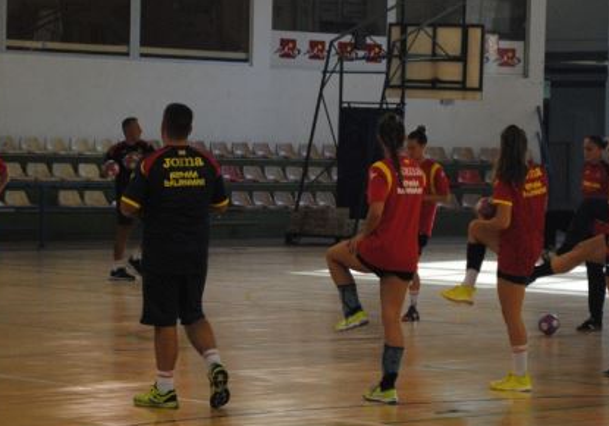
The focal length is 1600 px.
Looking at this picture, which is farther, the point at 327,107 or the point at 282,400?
the point at 327,107

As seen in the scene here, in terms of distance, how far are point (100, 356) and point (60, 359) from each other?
0.37m

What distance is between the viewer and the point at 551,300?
18.9 metres

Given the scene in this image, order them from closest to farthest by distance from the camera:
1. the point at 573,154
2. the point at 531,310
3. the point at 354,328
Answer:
the point at 354,328 < the point at 531,310 < the point at 573,154

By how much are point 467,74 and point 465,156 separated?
721cm

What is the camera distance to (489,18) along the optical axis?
3373cm

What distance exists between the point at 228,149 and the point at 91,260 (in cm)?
689

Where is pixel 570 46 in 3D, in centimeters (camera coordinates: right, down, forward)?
(606, -380, 3655)

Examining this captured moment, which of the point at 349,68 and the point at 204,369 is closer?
the point at 204,369

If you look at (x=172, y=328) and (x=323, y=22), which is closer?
(x=172, y=328)

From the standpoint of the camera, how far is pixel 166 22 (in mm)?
30098

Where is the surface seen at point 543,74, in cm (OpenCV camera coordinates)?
(518, -300, 3471)

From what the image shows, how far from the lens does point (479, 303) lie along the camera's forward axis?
18.4 meters

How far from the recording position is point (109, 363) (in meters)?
12.2

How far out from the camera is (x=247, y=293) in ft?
62.3

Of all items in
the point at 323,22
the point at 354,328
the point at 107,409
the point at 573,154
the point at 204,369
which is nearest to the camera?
the point at 107,409

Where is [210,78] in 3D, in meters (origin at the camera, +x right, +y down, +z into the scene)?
(-1.80, -2.57, 30.56)

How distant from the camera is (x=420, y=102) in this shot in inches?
1304

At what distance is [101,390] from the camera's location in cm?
1076

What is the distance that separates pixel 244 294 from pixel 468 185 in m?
14.4

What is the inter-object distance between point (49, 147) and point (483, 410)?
1928 centimetres

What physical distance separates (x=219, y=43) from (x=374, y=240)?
2083 cm

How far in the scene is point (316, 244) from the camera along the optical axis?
29.1 meters
